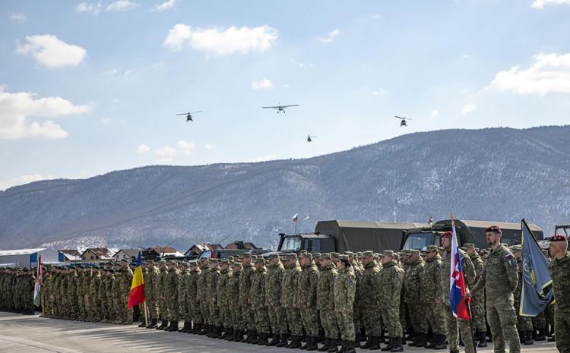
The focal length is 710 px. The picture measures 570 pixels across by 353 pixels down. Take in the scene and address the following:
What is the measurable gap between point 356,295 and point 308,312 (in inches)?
37.7

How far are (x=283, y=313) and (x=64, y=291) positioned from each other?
1224 centimetres

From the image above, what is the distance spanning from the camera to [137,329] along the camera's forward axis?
18.3 meters

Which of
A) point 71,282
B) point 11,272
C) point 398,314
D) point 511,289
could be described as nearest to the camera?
point 511,289

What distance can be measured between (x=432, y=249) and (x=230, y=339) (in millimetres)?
5347

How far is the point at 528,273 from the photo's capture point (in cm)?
962

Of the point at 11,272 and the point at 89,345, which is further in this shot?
the point at 11,272

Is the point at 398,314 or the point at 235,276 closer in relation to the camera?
the point at 398,314

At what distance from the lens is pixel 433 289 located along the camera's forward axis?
39.9 ft

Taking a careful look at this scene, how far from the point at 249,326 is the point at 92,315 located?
353 inches

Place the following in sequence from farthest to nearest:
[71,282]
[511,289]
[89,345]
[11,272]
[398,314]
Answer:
[11,272], [71,282], [89,345], [398,314], [511,289]

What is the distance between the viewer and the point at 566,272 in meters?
8.20

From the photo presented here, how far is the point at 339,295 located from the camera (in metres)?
12.2

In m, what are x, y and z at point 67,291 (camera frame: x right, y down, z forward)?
(-7.27, 3.83, 23.62)

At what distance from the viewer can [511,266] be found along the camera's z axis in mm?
9250

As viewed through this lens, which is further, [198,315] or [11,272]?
[11,272]

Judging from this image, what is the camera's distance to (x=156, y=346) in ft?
46.7

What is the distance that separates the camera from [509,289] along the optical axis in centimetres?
927

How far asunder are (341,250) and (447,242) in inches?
596

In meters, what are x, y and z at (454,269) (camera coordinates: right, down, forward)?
(2.39, 1.32, 9.97)

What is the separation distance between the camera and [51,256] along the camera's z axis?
259 feet

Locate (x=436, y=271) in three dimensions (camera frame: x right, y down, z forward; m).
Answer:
(2.56, 1.60, 11.95)

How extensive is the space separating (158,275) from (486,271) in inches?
419
